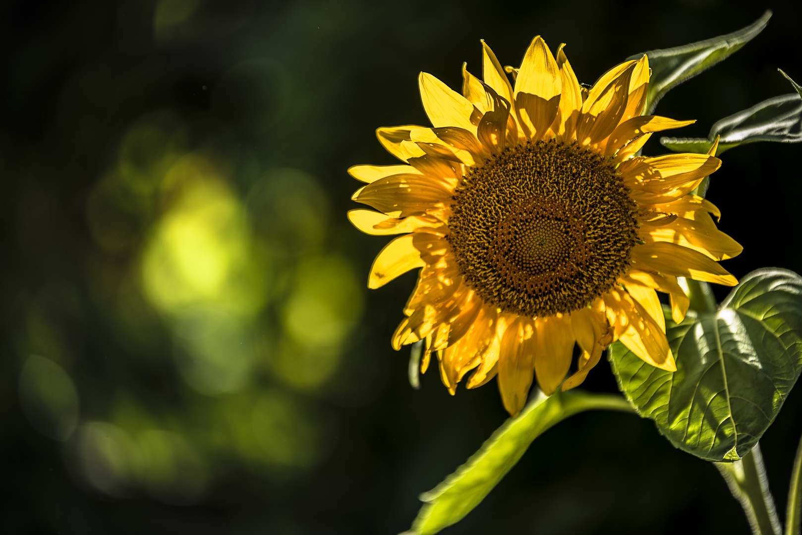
Let's figure out how wide the yellow petal at (665, 174) is. (Unit: mm) A rough figure will do. Digits only. 19
Check whether the seed disc florets at (542, 228) measures more than 69 mm from side to side. Return a boolean. True
Quick check: the sunflower at (537, 223) wider than 400 mm? Return a boolean. False
So how far is the sunflower at (537, 223) from the yellow petal at (665, 174), in mm? A rough figure will do. Digits only. 58
